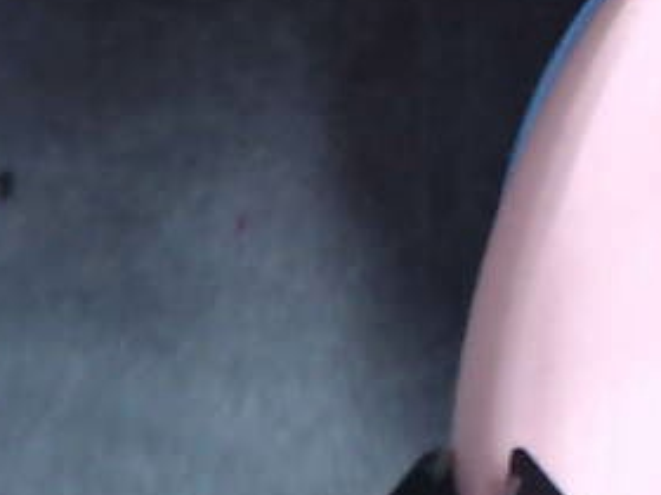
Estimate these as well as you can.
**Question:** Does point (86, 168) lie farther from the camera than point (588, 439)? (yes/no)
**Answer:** yes

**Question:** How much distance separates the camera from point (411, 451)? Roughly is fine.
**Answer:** 23 centimeters

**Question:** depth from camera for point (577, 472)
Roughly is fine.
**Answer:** 15 centimeters

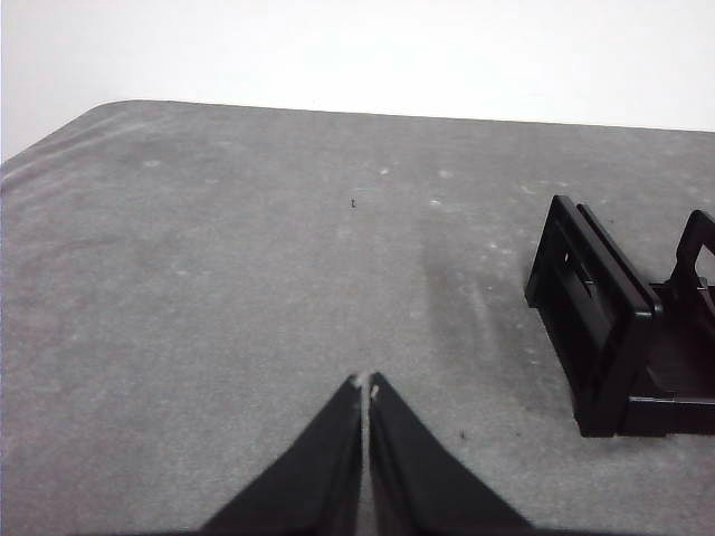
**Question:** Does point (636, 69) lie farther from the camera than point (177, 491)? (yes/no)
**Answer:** yes

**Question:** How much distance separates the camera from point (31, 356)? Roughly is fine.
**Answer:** 29 centimeters

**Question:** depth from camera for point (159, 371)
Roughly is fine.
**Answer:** 28 centimeters

